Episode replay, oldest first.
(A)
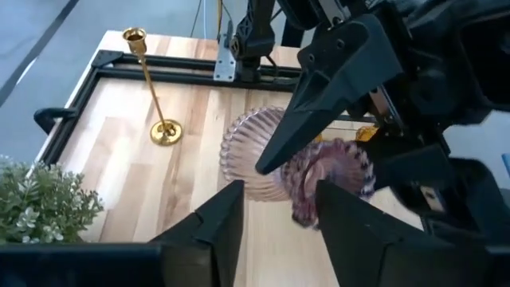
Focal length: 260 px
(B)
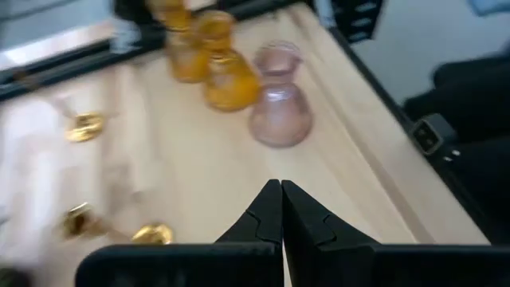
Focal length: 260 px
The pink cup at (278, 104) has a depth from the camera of 0.245 meters.
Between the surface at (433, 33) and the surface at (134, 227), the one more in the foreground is the surface at (134, 227).
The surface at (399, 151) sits 0.405 meters from the camera.
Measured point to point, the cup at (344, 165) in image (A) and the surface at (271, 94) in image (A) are 0.539 meters apart.
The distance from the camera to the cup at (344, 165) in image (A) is 0.126 meters.
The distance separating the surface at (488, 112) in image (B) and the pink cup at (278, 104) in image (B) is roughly 0.702 meters.
